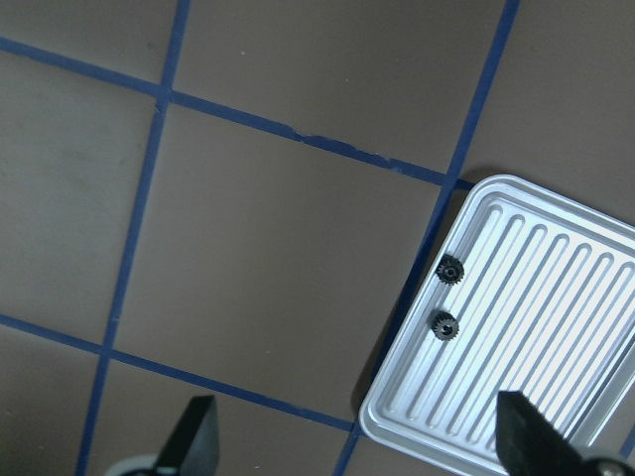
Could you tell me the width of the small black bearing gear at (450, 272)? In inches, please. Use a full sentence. From the image, the width of the small black bearing gear at (450, 272) is estimated at 0.8 inches.
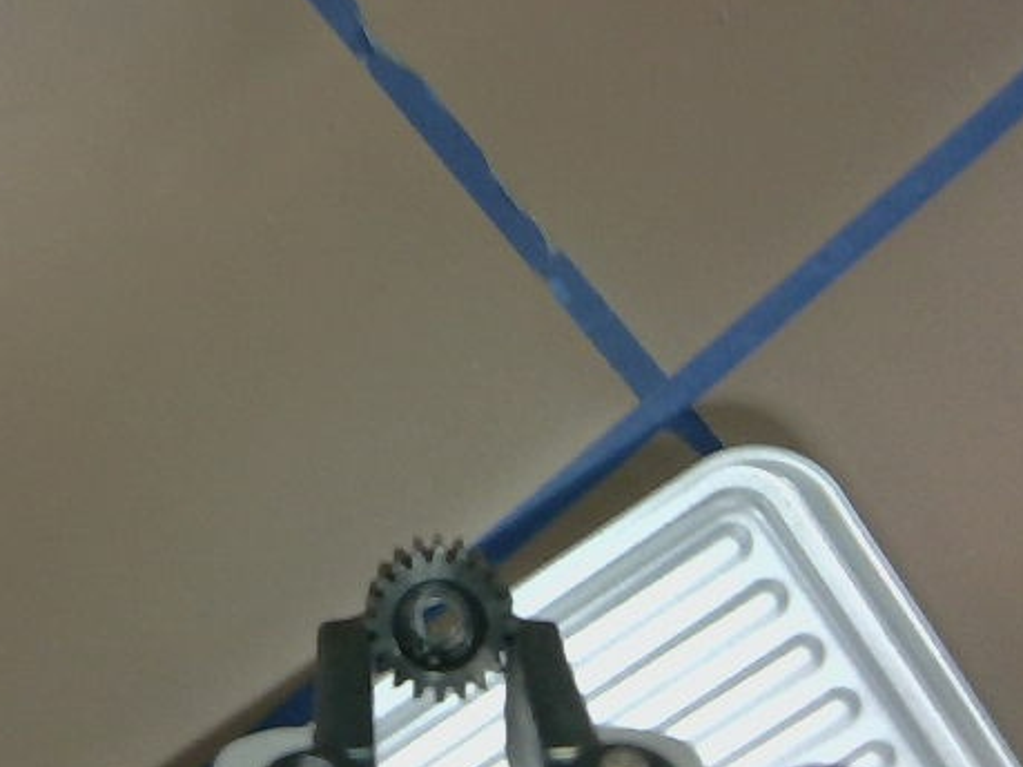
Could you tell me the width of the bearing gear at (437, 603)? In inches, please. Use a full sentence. From the image, the width of the bearing gear at (437, 603) is estimated at 0.8 inches.
